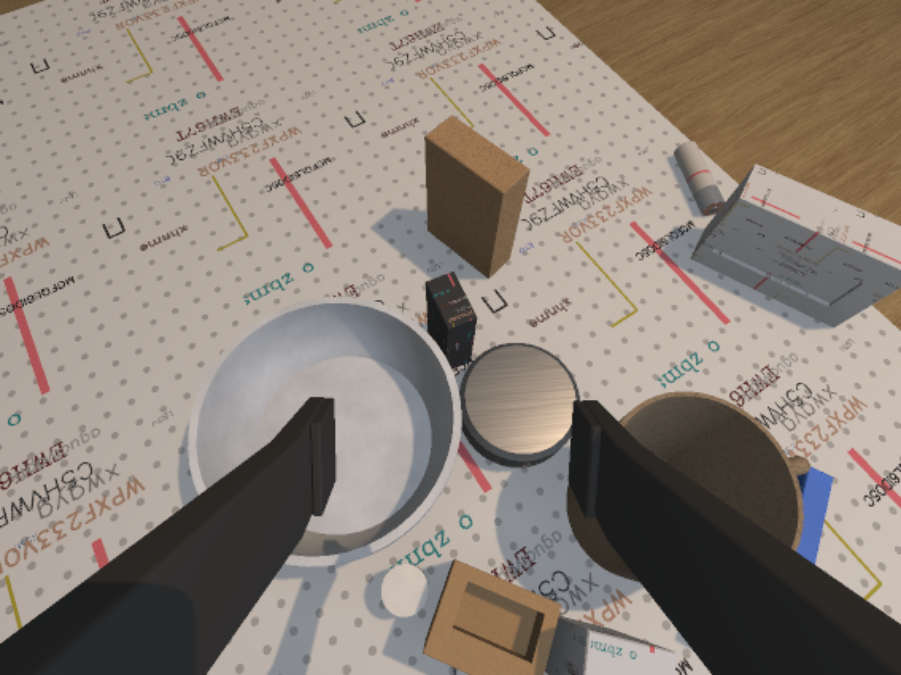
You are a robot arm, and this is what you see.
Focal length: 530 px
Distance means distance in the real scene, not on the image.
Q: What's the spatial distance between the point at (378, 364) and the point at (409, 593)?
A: about 15.9 cm
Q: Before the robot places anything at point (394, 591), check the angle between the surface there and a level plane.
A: about 0°
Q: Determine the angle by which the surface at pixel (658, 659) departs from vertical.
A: about 90°
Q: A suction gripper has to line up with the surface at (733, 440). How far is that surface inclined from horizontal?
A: about 89°
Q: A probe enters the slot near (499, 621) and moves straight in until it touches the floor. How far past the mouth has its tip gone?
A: about 2.5 cm
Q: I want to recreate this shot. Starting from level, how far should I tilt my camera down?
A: about 67°
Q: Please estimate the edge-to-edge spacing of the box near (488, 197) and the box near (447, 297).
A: about 5.1 cm
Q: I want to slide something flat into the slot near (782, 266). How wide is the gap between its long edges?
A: about 3.8 cm
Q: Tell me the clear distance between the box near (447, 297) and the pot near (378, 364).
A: about 0.8 cm
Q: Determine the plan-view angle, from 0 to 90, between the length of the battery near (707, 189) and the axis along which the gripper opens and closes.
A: about 80°
